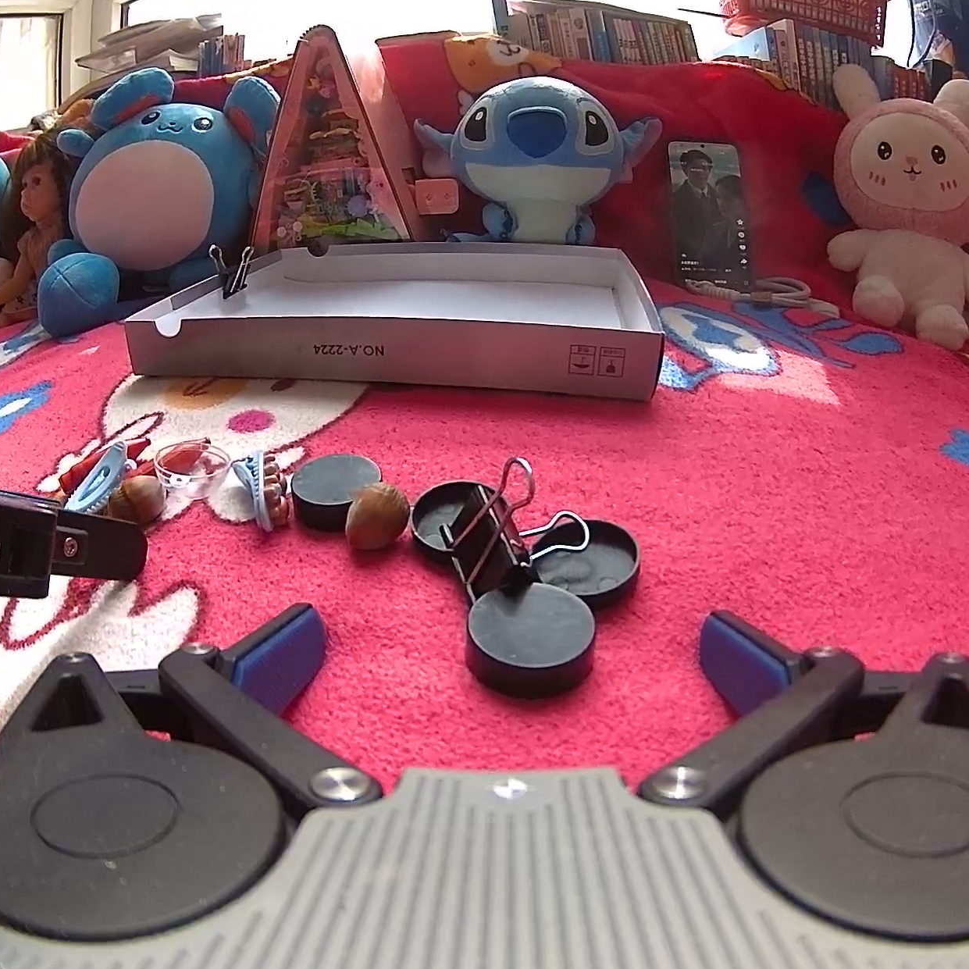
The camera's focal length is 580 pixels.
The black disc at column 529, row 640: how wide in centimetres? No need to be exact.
3 cm.

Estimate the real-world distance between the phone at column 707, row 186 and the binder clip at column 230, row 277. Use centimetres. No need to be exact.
43 cm.

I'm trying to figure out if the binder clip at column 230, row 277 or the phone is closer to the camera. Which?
The binder clip.

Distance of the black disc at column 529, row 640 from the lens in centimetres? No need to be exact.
14 cm.

